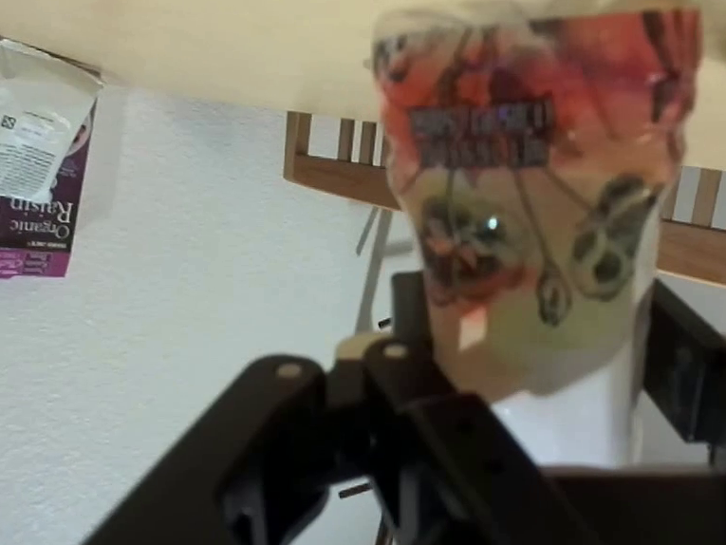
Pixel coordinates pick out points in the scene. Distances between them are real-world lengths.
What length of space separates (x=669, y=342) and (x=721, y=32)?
19.3 centimetres

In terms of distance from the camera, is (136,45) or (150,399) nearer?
(136,45)

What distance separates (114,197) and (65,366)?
0.999ft

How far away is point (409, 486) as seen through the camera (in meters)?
0.10

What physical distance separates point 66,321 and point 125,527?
1.22 m

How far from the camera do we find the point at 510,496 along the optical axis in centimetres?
8.3

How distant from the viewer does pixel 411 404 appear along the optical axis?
104 millimetres

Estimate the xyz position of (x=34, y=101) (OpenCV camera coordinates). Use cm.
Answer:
(-42.6, -22.4, 92.8)

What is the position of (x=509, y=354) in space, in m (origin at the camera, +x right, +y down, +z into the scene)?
(0.028, 0.016, 0.133)

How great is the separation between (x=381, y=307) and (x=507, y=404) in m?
1.71

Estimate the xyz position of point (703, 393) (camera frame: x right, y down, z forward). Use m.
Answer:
(0.064, 0.023, 0.127)

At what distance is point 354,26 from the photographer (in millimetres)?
396

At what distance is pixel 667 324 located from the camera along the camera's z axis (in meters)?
0.14

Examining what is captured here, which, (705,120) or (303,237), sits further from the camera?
(303,237)

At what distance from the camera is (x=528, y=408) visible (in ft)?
0.45

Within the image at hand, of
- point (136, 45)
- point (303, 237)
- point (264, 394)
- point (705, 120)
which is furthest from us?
point (303, 237)

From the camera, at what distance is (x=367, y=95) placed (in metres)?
0.67

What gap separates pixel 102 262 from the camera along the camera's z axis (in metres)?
1.22

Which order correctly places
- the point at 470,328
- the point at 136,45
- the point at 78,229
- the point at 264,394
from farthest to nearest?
the point at 78,229 → the point at 136,45 → the point at 470,328 → the point at 264,394

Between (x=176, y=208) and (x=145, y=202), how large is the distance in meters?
0.06

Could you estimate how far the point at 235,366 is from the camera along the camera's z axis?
1523mm

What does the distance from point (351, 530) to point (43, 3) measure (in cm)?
171.1

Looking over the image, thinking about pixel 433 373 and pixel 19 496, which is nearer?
pixel 433 373
